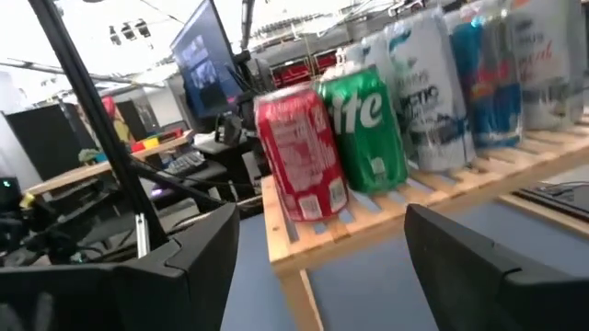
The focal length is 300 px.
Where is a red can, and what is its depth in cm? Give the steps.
Location: (295, 133)
Edges: (270, 164), (334, 144)
Apparent span = √((334 - 270)² + (164 - 144)²) = 67 px
Physical span ≈ 6.1 cm
Depth = focal length · physical span / apparent span = 300 · 6.1 / 67 = 27.3 cm
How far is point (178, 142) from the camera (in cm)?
244.4
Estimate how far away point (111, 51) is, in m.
4.065
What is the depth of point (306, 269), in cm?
25.6
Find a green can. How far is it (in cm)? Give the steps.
Location: (354, 93)
Edges: (347, 75), (385, 190)
Apparent span = √((385 - 347)² + (190 - 75)²) = 121 px
Physical span ≈ 11.5 cm
Depth = focal length · physical span / apparent span = 300 · 11.5 / 121 = 28.5 cm
